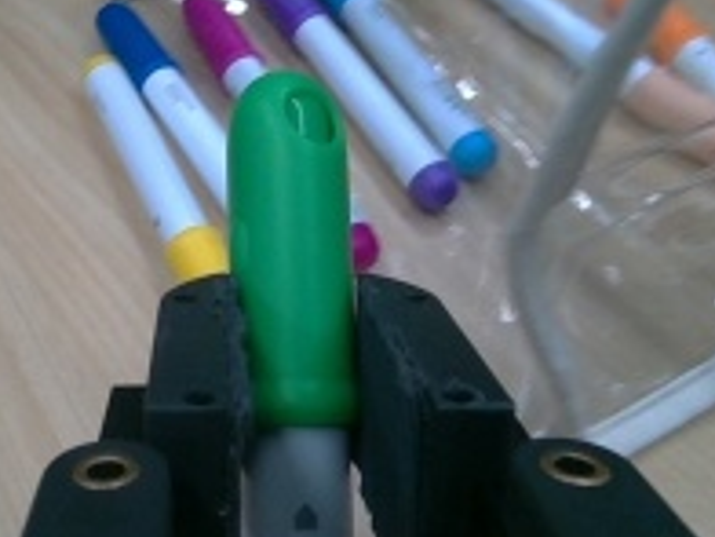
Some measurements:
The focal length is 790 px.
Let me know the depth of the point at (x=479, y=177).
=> Approx. 0.269 meters.
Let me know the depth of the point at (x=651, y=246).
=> Approx. 0.261 meters.
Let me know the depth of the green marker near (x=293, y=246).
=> Approx. 0.101 meters.
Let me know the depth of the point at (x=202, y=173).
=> Approx. 0.240 meters.
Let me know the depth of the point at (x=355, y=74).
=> Approx. 0.271 meters.
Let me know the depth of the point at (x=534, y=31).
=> Approx. 0.323 meters.
